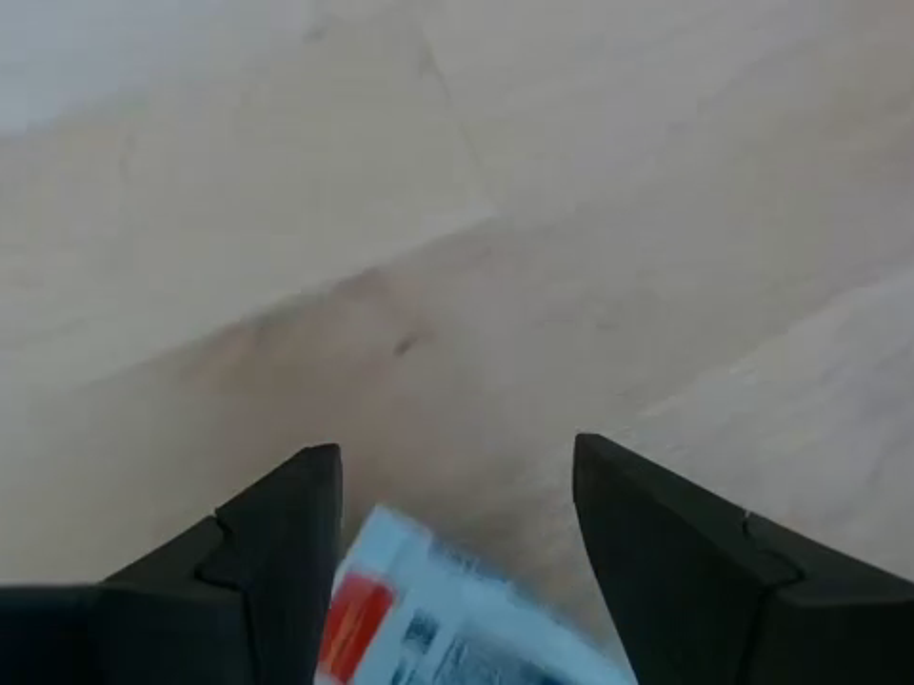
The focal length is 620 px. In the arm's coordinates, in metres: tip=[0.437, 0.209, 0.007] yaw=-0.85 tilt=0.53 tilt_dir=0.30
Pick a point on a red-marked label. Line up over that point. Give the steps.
Red-marked label: at (431, 613)
Going straight down, the gripper lands at: (443, 454)
Gap right in the image ≈ -0.004 m
Gap up in the image ≈ -0.027 m
Image right, in the arm's axes = (cos(yaw), sin(yaw)) = (cos(-0.85), sin(-0.85)) = (0.660, -0.751)
Image up, in the arm's axes = (-sin(yaw), cos(yaw)) = (0.751, 0.660)
Move = gap right × image right + gap up × image up = -0.004 × (0.660, -0.751) + (-0.027) × (0.751, 0.660) = (-0.023, -0.015) m
Goal = tip + move = (0.437, 0.209) + (-0.023, -0.015) = (0.414, 0.194) m
Distance to move = √((-0.023)² + (-0.015)²) = 0.027 m
Lined up before the move (within 0.02 m)? 0.027 ≥ 0.02, so no
